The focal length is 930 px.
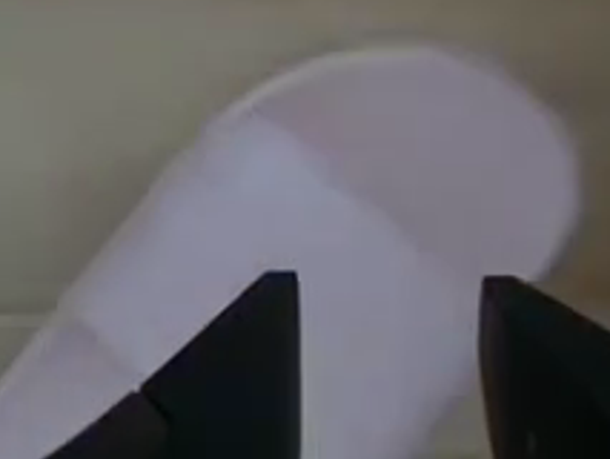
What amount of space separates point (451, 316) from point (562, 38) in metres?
0.095

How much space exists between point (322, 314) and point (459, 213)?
0.050 metres

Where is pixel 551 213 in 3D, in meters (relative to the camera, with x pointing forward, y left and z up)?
(0.271, -0.072, 0.005)

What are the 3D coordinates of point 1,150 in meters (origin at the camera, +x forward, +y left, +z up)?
(0.273, 0.090, 0.024)

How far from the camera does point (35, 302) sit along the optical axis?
27.8cm

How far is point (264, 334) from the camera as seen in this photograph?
0.290 ft

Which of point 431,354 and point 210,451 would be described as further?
point 431,354

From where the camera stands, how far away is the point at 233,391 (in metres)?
0.075

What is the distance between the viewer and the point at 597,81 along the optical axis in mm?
289

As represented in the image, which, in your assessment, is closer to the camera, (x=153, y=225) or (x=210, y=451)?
(x=210, y=451)

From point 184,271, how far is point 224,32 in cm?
7.3

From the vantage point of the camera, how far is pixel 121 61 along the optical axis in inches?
10.78

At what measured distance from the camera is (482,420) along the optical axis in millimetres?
296

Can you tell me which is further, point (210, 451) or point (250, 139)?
point (250, 139)

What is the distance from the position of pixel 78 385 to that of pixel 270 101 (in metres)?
0.097

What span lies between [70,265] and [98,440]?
217 millimetres

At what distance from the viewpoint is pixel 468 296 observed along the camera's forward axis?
262 mm

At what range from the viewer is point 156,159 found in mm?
277

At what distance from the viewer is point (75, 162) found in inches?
10.84

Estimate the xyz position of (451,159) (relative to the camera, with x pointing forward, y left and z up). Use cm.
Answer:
(27.5, -4.3, 2.1)

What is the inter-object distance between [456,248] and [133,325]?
0.093m
